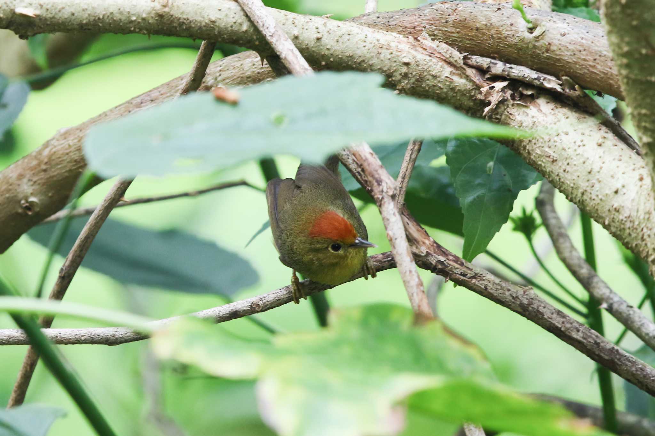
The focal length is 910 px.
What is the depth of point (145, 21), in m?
0.303
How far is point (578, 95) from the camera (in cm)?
28.9
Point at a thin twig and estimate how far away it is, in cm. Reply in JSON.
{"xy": [83, 248], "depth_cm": 31.7}
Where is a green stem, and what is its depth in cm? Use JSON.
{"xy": [598, 328], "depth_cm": 34.1}
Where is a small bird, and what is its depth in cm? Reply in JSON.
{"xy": [317, 226], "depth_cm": 41.4}
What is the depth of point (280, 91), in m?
0.191
